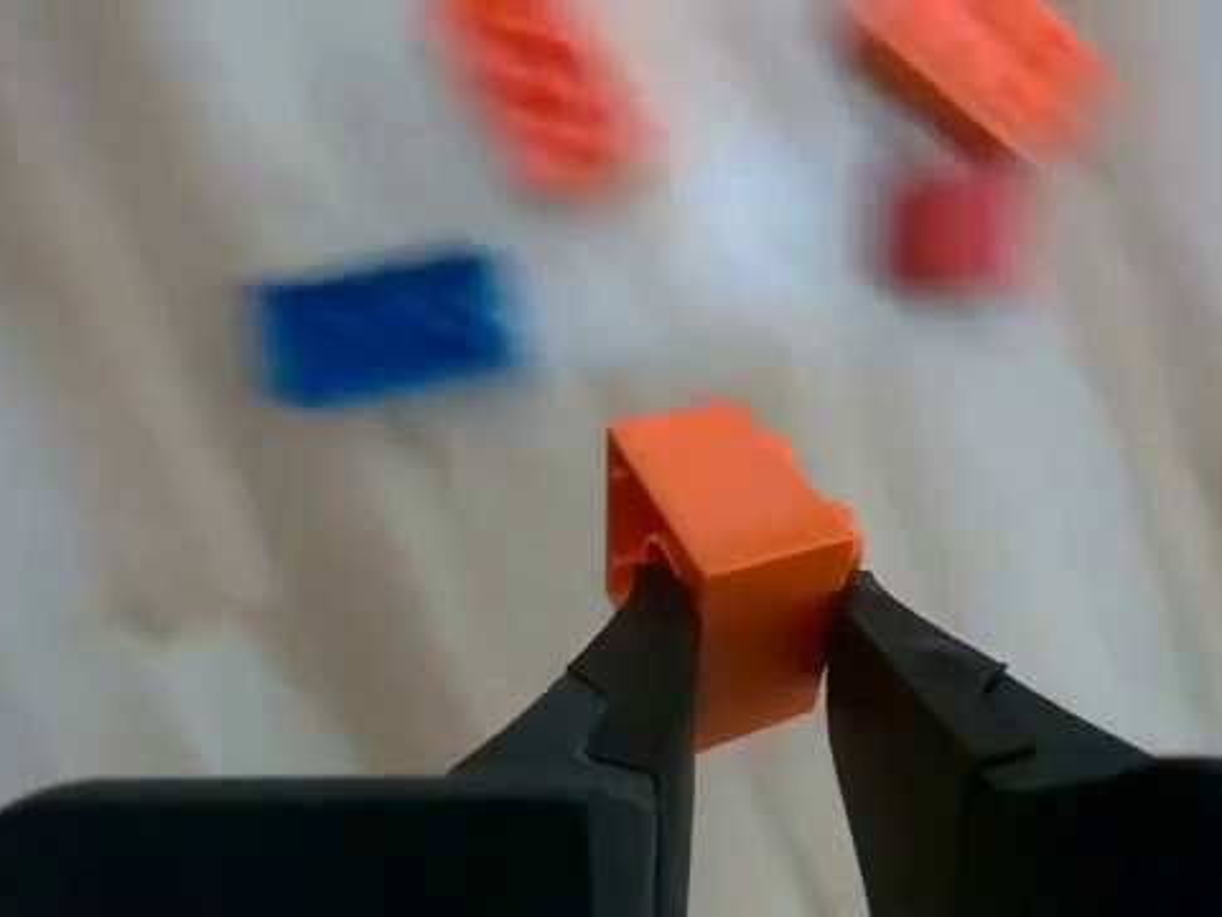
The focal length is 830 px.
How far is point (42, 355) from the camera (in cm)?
23.3
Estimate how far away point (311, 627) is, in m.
0.24
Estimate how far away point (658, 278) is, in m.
0.23
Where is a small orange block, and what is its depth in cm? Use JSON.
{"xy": [716, 510], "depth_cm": 9.9}
